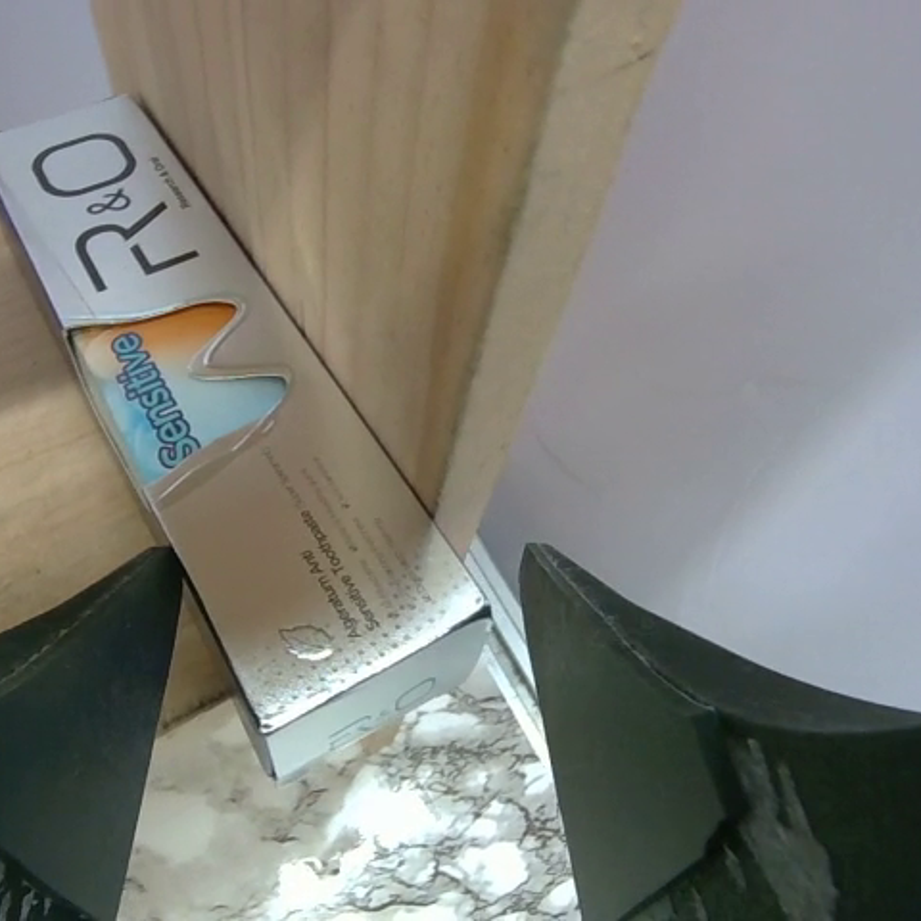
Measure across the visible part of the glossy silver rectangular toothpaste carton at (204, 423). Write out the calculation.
Real size ≈ 4.8 cm
Edges: (124, 462), (323, 366)
Apparent size = √((323 - 124)² + (462 - 366)²) = 221 px
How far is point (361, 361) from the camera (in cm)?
14.7
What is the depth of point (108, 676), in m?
0.109
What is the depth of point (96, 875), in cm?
10.4
